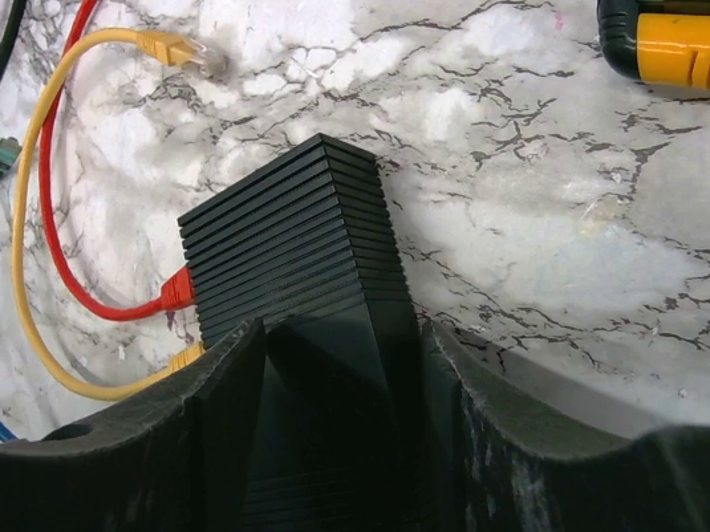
1. what depth is the spot at (607, 401) at
[A] 8.2cm [B] 18.3cm [C] 27.3cm [D] 12.3cm
[D] 12.3cm
2. Is it more than 8cm from the camera to the spot at (690, 260)?
[A] No [B] Yes
[B] Yes
3. Taking the spot at (455, 198) as the reference, how far behind it is the spot at (215, 114) in depth?
[A] 4.0cm [B] 7.2cm [C] 12.8cm
[B] 7.2cm
